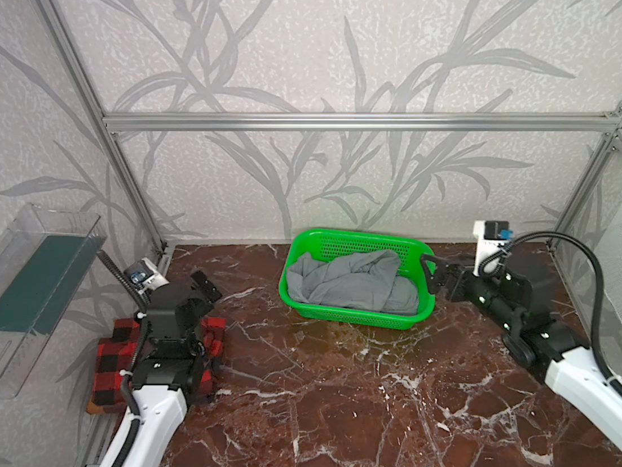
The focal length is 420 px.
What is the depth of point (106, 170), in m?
1.03
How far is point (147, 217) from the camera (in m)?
1.18
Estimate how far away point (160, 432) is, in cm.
51.0
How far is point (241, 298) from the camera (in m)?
1.13
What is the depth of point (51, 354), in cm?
83.4
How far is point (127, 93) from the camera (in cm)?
93.9
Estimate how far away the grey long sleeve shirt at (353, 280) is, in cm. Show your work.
Opposite edges: (353, 251), (353, 309)
Real size ≈ 15.3 cm
Apparent size = 309 - 251 = 58 px
Distance = focal length * real size / apparent size = 420 * 15.3 / 58 = 110.8 cm
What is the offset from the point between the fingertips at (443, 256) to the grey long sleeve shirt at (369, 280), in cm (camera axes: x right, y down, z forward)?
-11.8, 4.7, 31.2
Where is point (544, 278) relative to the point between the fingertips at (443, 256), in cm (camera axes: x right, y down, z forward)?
8.5, 4.1, -21.2
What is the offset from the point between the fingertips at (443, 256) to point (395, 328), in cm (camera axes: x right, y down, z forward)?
-5.5, 16.5, 25.8
